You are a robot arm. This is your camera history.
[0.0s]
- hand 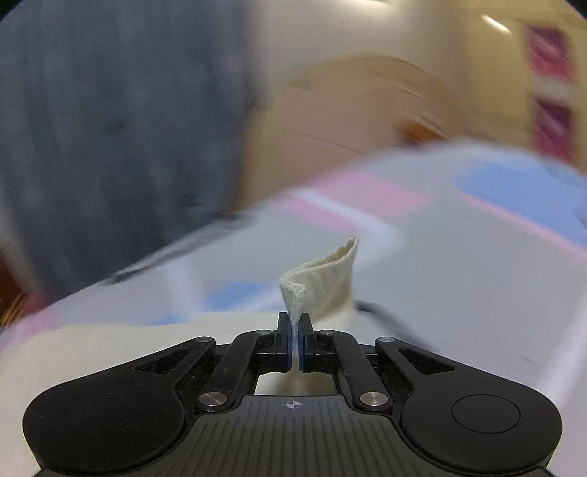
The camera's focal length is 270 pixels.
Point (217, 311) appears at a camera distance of 222 mm.
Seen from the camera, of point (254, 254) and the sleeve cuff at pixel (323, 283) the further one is point (254, 254).
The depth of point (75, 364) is 187 mm.
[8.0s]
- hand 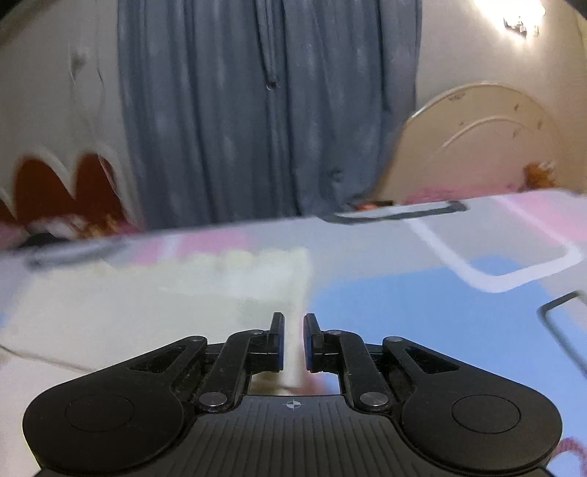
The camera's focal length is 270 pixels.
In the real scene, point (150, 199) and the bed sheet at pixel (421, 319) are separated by 1250 mm, point to point.
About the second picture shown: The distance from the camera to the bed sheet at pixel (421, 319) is 199 mm.
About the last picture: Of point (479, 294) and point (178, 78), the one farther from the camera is point (178, 78).
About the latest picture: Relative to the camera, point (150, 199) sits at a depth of 1124 mm.
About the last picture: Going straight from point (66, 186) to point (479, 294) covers 1668 mm.
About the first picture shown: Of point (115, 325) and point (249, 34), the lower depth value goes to point (115, 325).
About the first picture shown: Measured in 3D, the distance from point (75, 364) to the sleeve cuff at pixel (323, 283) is 255 mm.
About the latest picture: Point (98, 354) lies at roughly 182 mm from the camera.
